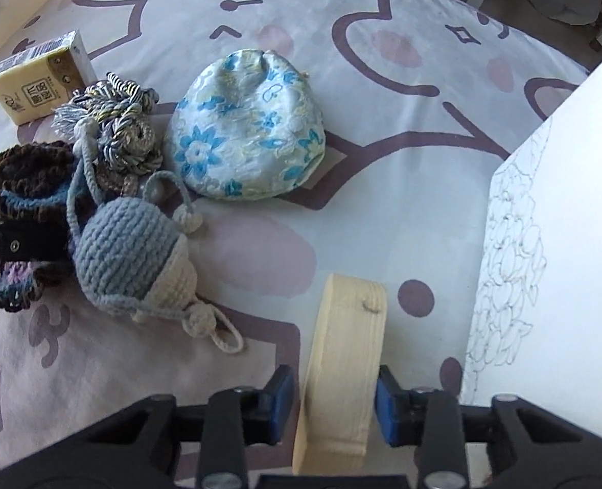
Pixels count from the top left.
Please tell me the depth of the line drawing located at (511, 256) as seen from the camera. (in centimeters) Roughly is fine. 17 centimeters
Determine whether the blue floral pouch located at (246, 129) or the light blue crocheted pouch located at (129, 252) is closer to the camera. the light blue crocheted pouch
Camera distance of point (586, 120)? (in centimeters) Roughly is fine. 13 centimeters
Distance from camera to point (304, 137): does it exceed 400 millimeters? no
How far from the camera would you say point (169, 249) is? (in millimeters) 155 millimeters
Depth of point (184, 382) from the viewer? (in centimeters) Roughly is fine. 17 centimeters
